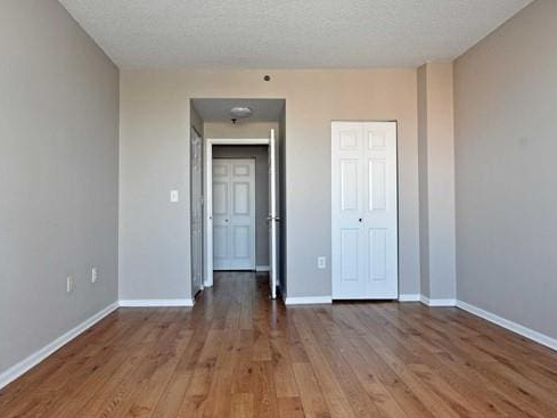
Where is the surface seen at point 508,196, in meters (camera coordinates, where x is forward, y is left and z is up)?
(3.30, -1.83, 0.10)

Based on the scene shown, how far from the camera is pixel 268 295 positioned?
15.7 ft

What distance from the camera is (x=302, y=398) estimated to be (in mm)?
2015

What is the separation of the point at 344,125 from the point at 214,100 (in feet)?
4.61

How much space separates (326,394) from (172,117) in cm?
314

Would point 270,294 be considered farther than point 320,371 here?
Yes

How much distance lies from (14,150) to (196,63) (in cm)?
217

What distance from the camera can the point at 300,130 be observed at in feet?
14.1

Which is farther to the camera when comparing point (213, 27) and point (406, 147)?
point (406, 147)

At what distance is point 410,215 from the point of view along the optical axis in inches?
171

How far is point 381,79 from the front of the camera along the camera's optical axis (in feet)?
14.2

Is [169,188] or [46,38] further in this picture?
[169,188]

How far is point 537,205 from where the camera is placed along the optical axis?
2971 millimetres

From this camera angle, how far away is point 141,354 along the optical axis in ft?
8.71

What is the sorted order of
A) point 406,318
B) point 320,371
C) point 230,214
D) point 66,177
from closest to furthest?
point 320,371, point 66,177, point 406,318, point 230,214

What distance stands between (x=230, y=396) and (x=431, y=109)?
11.1ft

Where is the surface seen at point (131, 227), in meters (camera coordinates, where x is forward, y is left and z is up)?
(4.14, 1.51, -0.19)

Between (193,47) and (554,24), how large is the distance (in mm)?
2755

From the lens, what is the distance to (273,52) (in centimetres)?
379

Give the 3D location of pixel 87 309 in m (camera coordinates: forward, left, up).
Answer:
(3.32, 1.58, -0.82)

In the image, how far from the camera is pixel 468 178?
3.89m

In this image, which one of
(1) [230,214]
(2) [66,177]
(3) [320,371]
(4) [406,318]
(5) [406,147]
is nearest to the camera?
(3) [320,371]

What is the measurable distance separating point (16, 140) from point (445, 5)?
3.02 m
